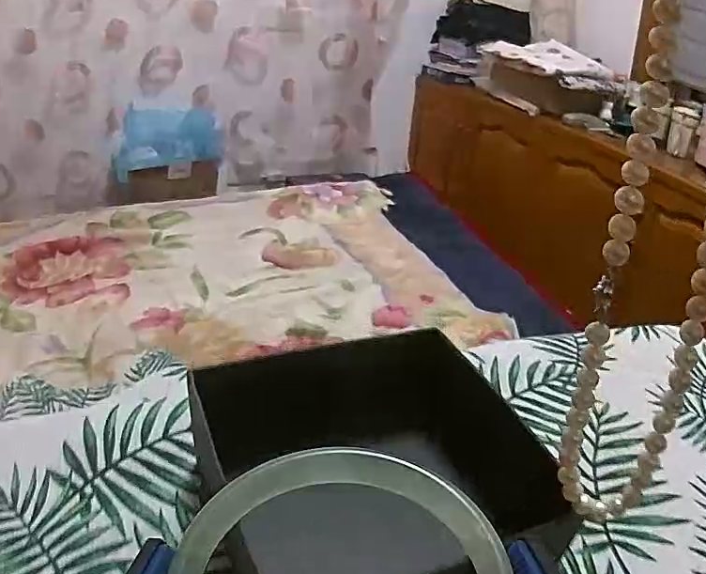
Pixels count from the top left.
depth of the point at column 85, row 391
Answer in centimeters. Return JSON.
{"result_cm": 69.4}

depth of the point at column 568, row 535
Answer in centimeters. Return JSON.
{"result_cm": 19.8}

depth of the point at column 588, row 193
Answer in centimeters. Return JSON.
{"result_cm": 155.5}

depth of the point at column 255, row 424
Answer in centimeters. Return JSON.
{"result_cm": 26.4}

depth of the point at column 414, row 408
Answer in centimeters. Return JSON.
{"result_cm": 29.9}

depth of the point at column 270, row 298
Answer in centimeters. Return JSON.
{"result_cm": 99.1}

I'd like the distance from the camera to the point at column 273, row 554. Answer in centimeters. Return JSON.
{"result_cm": 22.3}

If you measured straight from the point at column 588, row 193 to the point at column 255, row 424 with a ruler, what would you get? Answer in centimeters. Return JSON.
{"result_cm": 151.7}

